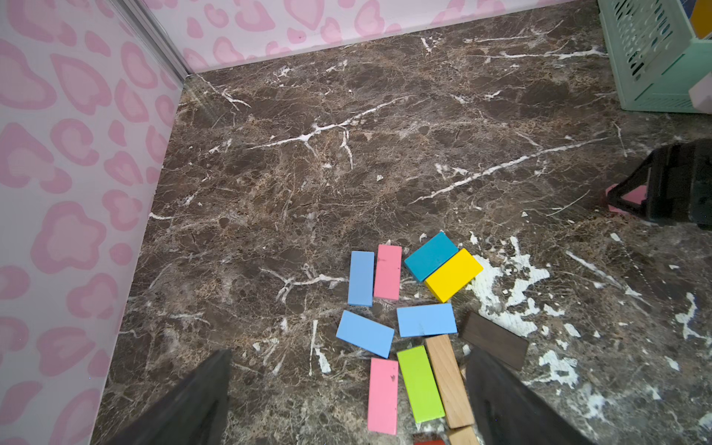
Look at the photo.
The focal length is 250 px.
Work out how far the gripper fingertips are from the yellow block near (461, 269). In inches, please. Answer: 9
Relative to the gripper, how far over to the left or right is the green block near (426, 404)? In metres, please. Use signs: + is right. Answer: 0.08
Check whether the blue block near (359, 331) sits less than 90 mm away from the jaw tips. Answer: No
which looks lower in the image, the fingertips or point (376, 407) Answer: Point (376, 407)
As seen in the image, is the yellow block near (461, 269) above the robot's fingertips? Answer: Yes
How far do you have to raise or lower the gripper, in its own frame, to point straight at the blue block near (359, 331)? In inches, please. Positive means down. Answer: 6
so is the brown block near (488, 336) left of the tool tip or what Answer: No
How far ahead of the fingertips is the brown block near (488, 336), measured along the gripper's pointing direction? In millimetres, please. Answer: 118
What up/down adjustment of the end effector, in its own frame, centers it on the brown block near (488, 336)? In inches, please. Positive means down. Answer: 5
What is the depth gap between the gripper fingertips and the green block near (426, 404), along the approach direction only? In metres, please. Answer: 0.08
